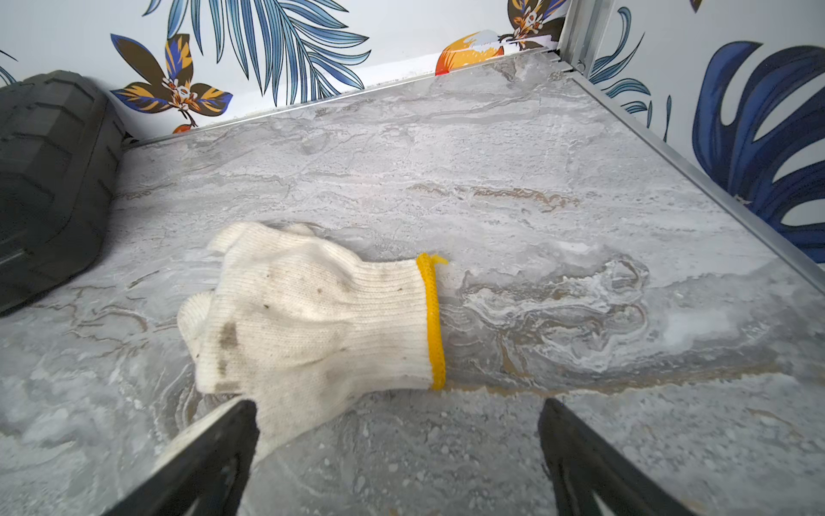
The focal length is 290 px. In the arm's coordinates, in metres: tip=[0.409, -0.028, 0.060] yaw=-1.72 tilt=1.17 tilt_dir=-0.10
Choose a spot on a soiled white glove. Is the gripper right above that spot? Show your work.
Soiled white glove: pixel (313, 328)
Spot straight below the gripper: (416, 447)
Gap right in the image ≈ -0.053 m
Gap up in the image ≈ 0.049 m
Image right, in the arm's axes = (cos(yaw), sin(yaw)) = (cos(-1.72), sin(-1.72)) = (-0.149, -0.989)
Image up, in the arm's axes = (-sin(yaw), cos(yaw)) = (0.989, -0.149)
Move = gap right * image right + gap up * image up = -0.053 * (-0.149, -0.989) + 0.049 * (0.989, -0.149) = (0.056, 0.045) m
Target = tip + move = (0.409, -0.028) + (0.056, 0.045) = (0.465, 0.017) m
Distance to move = sqrt(0.056^2 + 0.045^2) = 0.072 m
Lined up (within 0.02 m)? 0.072 >= 0.02, so no
